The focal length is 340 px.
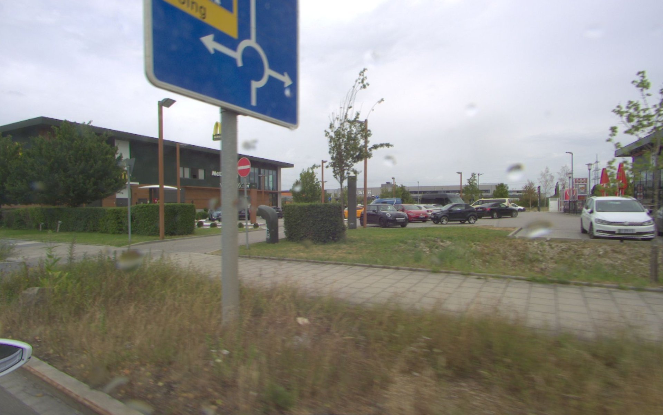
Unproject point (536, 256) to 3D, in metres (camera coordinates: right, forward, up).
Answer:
(7.20, 11.96, -1.44)

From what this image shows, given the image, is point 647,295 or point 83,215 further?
point 83,215

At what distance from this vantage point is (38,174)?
18.2m

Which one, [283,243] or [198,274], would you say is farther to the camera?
[283,243]

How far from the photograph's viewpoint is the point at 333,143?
39.1 ft

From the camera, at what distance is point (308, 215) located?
12.8 m

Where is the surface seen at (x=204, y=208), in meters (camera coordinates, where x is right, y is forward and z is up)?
(-18.14, 48.29, 0.73)

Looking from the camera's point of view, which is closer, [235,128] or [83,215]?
[235,128]

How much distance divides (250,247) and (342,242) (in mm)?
3224

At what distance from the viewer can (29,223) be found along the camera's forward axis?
23655 millimetres

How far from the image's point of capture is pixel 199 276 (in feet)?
22.7

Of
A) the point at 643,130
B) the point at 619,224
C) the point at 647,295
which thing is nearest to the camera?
the point at 647,295

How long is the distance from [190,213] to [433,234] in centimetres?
1183

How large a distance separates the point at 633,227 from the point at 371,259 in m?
10.3

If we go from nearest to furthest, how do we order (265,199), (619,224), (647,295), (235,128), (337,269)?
(235,128)
(647,295)
(337,269)
(619,224)
(265,199)

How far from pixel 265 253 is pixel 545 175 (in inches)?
3298

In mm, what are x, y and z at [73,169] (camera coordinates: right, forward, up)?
(-14564, 19086, 2379)

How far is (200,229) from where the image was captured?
2081 centimetres

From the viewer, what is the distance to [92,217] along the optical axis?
19.4 m

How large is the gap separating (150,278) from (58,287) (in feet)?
5.03

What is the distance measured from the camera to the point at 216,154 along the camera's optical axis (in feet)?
161

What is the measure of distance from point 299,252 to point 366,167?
10688 millimetres

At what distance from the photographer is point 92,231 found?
1909 centimetres
